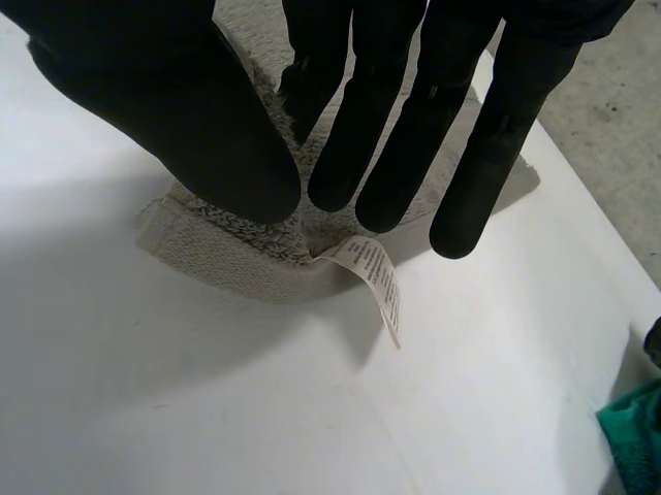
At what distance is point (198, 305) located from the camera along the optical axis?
139mm

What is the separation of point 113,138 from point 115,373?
9.1 cm

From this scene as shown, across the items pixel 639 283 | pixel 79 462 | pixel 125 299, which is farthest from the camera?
pixel 639 283

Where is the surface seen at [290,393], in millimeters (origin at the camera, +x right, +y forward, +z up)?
(-13, 143, -53)

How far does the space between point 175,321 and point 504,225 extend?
26.5 cm

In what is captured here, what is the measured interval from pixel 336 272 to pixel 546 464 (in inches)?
5.92

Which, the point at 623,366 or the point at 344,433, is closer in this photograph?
the point at 344,433

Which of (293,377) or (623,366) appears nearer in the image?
(293,377)

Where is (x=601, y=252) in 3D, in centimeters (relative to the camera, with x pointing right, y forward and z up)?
(30.6, 45.0, -0.9)

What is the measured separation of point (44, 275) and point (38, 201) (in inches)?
1.07

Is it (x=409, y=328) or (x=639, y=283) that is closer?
(x=409, y=328)

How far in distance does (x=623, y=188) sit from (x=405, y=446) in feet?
1.808

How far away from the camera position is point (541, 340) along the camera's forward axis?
0.855 ft

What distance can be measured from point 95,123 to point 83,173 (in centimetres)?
2.6

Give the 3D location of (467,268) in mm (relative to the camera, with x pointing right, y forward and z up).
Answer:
(86, 250, -15)

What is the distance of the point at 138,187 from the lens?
15.2cm

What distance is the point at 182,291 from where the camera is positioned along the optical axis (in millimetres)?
139

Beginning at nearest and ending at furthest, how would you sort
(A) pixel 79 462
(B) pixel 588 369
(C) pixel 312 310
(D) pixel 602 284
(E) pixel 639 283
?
(A) pixel 79 462 → (C) pixel 312 310 → (B) pixel 588 369 → (D) pixel 602 284 → (E) pixel 639 283

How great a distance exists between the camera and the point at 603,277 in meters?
0.405

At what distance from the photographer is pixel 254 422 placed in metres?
0.132

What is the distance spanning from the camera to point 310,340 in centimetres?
15.7

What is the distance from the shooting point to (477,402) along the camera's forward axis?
0.641 ft

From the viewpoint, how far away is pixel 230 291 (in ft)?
0.483
